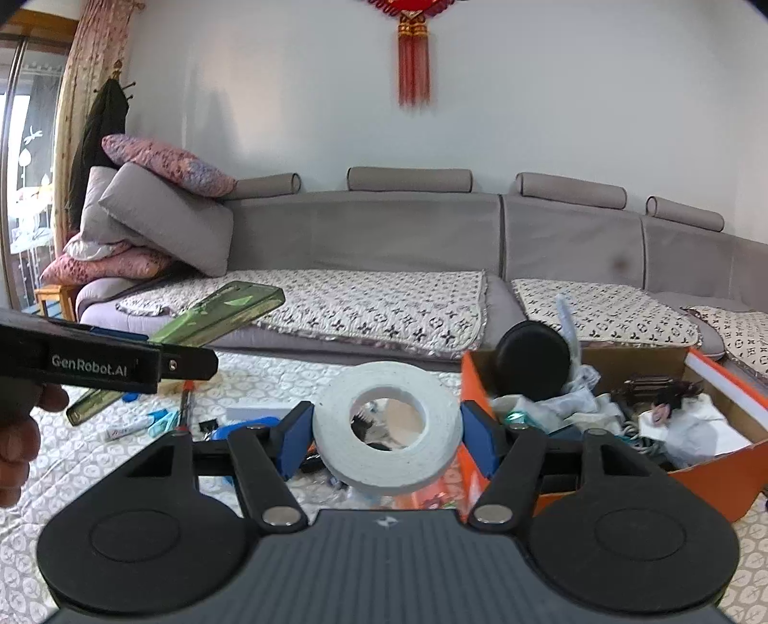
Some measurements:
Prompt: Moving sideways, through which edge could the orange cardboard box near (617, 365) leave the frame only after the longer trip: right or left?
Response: left

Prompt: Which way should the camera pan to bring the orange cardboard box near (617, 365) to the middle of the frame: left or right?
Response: right

